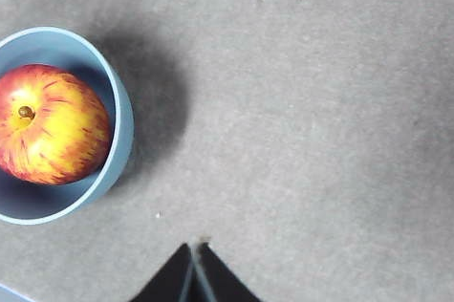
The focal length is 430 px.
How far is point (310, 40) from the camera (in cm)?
27.0
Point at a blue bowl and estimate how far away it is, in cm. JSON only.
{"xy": [17, 201], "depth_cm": 28.1}
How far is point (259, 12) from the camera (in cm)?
28.2
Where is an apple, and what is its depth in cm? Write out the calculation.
Position in the image: (45, 121)
Opposite edges: (45, 65), (45, 183)
Size in pixels = 183 - 65 = 118 px
Actual size ~ 7.2 cm
Distance from the camera = focal length * actual size / size in pixels = 430 * 7.2 / 118 = 26.2 cm
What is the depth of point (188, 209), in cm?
28.6
